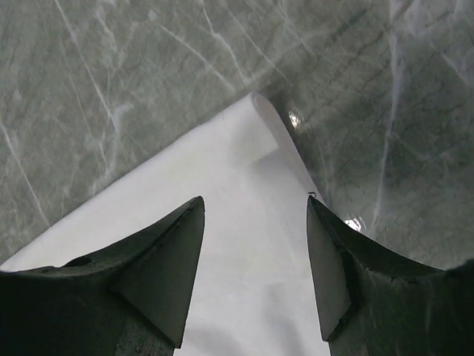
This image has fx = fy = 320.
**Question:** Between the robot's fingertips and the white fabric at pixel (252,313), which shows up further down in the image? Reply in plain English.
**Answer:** The white fabric at pixel (252,313) is further down in the image.

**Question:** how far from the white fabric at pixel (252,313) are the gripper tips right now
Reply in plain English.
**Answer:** The distance from the fingertips to the white fabric at pixel (252,313) is 9.7 cm.

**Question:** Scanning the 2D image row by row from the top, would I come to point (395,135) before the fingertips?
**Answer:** Yes.

